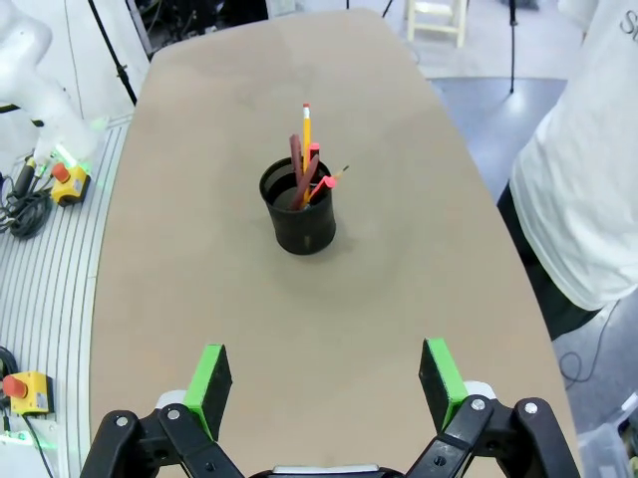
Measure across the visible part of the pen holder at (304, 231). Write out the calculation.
Real size ≈ 12.2 cm
Edges: (284, 158), (315, 251)
Apparent size = √((315 - 284)² + (251 - 158)²) = 98 px
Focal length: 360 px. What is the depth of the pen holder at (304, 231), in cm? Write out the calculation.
Depth = focal length × real size / apparent size = 360 × 12.2 / 98 = 44.8 cm
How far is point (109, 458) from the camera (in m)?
0.071
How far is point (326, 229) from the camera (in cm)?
44.4
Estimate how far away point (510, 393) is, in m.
0.358
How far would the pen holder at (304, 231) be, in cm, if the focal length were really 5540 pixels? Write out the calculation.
Depth = focal length × real size / apparent size = 5540 × 12.2 / 98 = 689.7 cm
